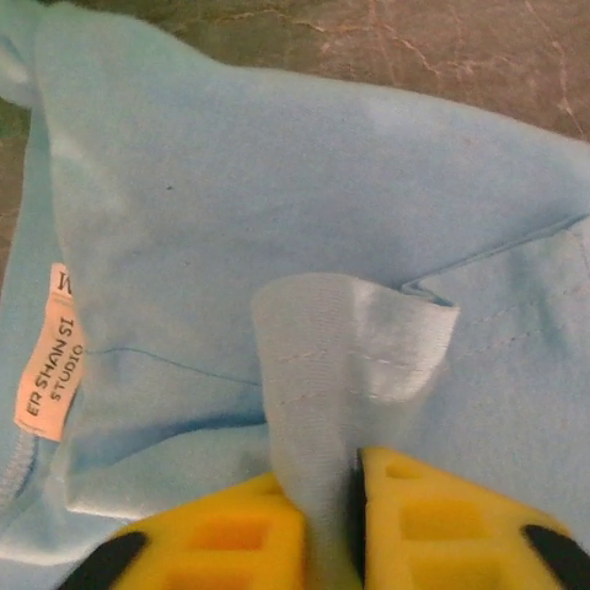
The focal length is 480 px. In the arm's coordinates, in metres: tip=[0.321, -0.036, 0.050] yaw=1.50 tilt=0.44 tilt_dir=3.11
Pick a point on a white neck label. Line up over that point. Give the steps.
White neck label: pixel (49, 369)
Going straight down, the gripper lands at: (334, 475)
Offset right in the image ≈ -0.078 m
Offset up in the image ≈ 0.016 m
Image right, in the arm's axes = (cos(yaw), sin(yaw)) = (cos(1.50), sin(1.50)) = (0.071, 0.997)
Image up, in the arm's axes = (-sin(yaw), cos(yaw)) = (-0.997, 0.071)
Move = offset right * image right + offset up * image up = -0.078 * (0.071, 0.997) + 0.016 * (-0.997, 0.071) = (-0.021, -0.077) m
New position = tip + move = (0.321, -0.036) + (-0.021, -0.077) = (0.300, -0.113) m
Length of the move = sqrt((-0.021)^2 + (-0.077)^2) = 0.080 m
Already lined up (within 0.02 m)? 0.080 >= 0.02, so no
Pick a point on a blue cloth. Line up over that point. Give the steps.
Blue cloth: pixel (347, 344)
Going straight down, the gripper lands at: (334, 475)
Offset right in the image ≈ 0.002 m
Offset up in the image ≈ 0.024 m
Image right, in the arm's axes = (cos(yaw), sin(yaw)) = (cos(1.50), sin(1.50)) = (0.071, 0.997)
Image up, in the arm's axes = (-sin(yaw), cos(yaw)) = (-0.997, 0.071)
Move = offset right * image right + offset up * image up = 0.002 * (0.071, 0.997) + 0.024 * (-0.997, 0.071) = (-0.024, 0.004) m
New position = tip + move = (0.321, -0.036) + (-0.024, 0.004) = (0.297, -0.032) m
Length of the move = sqrt((-0.024)^2 + 0.004^2) = 0.024 m
Already lined up (within 0.02 m)? 0.024 >= 0.02, so no
